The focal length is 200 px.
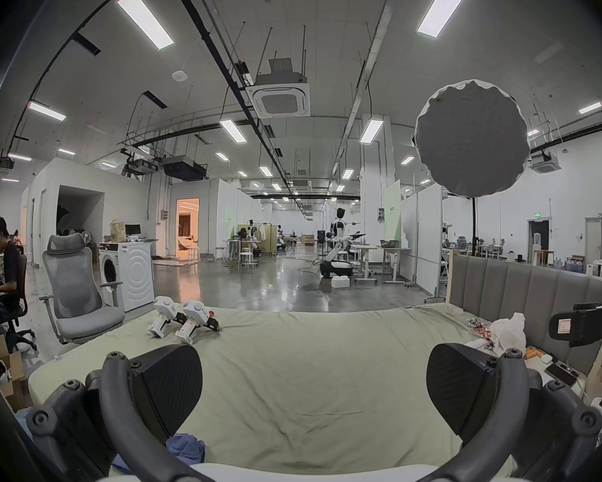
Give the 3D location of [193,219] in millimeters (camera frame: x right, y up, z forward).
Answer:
(-4029, 800, 7009)

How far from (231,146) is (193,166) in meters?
1.64

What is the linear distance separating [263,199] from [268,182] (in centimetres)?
83.2

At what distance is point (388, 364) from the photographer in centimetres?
61.5

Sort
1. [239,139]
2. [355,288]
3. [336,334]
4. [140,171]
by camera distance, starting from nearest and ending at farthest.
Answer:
[336,334]
[355,288]
[239,139]
[140,171]

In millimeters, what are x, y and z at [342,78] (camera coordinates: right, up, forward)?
(1007, 4318, 4227)

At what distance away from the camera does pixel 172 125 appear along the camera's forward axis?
5678mm

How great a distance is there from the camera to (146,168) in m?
5.73

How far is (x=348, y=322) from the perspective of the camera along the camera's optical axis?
1.03 meters

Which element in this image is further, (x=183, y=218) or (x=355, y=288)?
(x=183, y=218)

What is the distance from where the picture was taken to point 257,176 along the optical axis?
7922mm

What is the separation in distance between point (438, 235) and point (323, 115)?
559.5 cm

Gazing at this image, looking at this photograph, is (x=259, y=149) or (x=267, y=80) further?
(x=259, y=149)

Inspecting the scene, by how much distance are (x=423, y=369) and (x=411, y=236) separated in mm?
3573

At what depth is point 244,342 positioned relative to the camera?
2.669ft

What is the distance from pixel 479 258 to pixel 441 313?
0.40m

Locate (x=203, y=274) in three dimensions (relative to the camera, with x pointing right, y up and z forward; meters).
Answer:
(-2.427, -0.802, 4.681)

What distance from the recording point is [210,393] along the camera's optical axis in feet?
1.51

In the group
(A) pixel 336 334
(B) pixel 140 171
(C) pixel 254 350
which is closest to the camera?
(C) pixel 254 350

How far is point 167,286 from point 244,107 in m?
3.96

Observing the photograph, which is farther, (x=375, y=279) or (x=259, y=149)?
(x=259, y=149)

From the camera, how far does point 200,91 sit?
444.5 cm

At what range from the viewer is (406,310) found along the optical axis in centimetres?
113.7
